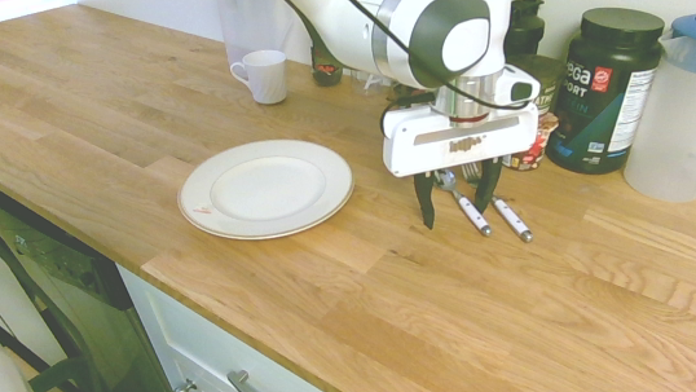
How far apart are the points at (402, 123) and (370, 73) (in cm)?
8.0
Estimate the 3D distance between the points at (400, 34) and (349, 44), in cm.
6.8
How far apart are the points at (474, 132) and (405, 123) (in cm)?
9.3
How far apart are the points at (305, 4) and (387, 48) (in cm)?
9.2
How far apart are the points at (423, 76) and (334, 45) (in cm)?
10.9
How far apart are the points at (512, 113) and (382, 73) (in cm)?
19.4
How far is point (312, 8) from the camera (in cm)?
48.9
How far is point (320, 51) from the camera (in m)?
0.539
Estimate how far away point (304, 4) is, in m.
0.482
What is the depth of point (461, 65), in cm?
47.7
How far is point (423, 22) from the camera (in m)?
0.440
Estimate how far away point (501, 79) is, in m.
0.559
